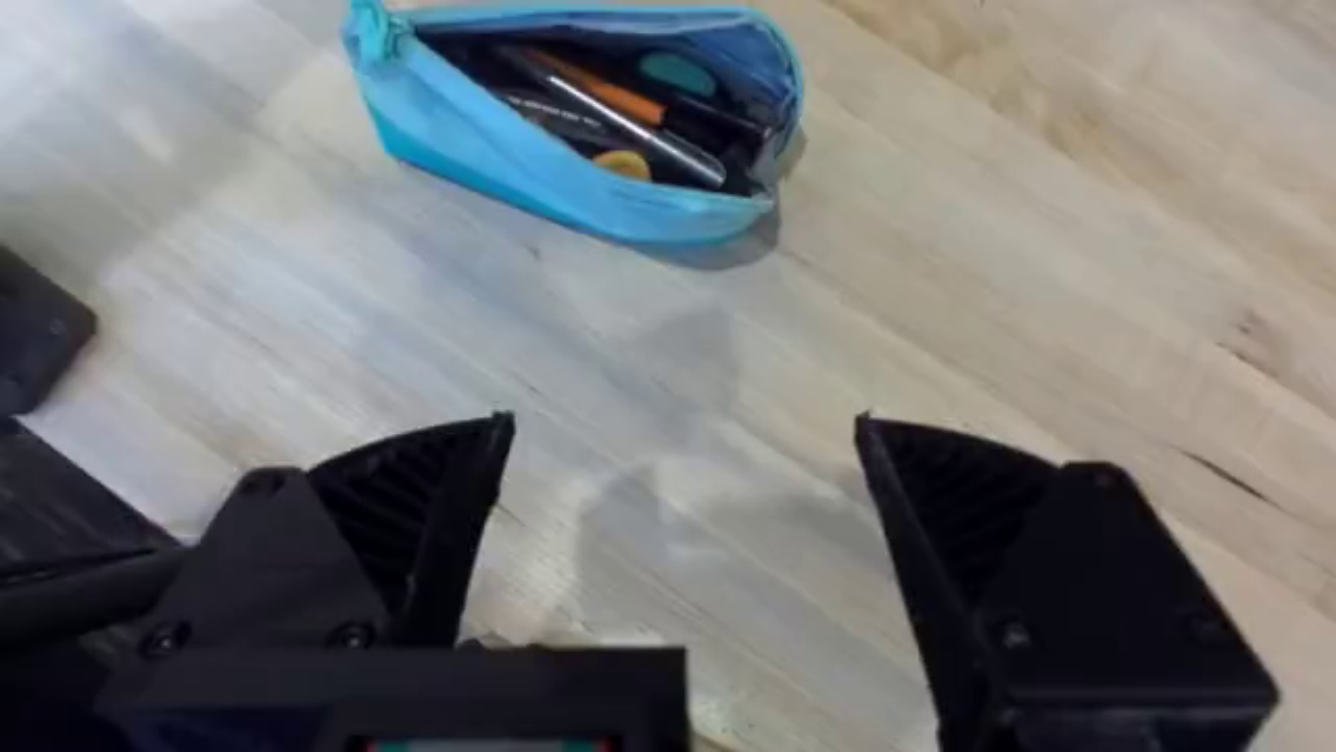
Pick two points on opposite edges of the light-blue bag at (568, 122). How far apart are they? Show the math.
True size ≈ 22.1 cm
Edges: (375, 119), (796, 127)
Size in pixels = √((796 − 375)² + (127 − 119)²) = 421 px
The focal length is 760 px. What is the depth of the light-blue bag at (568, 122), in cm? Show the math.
Distance from the camera = focal length × true size / size in pixels = 760 × 22.1 / 421 = 39.9 cm
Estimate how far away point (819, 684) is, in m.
0.398
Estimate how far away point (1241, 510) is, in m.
0.401
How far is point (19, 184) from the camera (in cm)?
43.9
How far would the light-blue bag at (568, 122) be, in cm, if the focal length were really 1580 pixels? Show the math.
Distance from the camera = focal length × true size / size in pixels = 1580 × 22.1 / 421 = 82.9 cm
